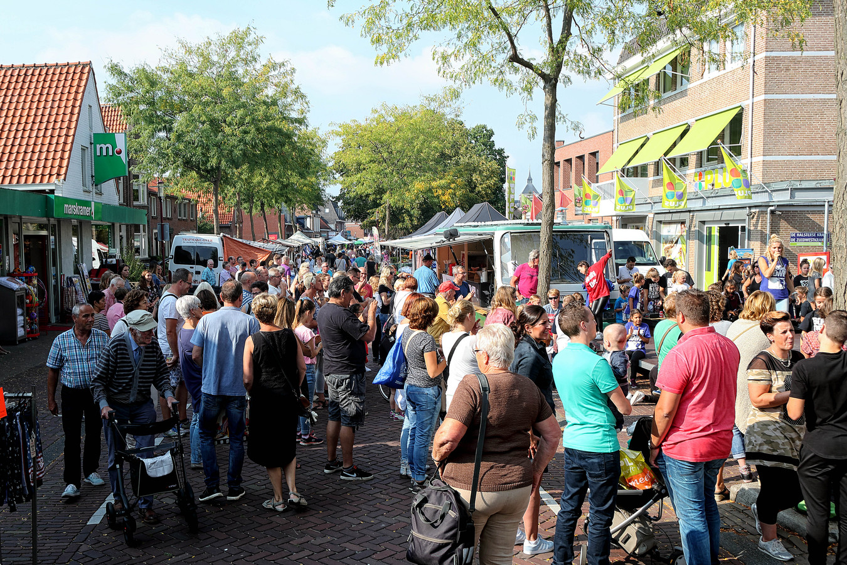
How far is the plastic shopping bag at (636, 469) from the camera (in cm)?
457.0
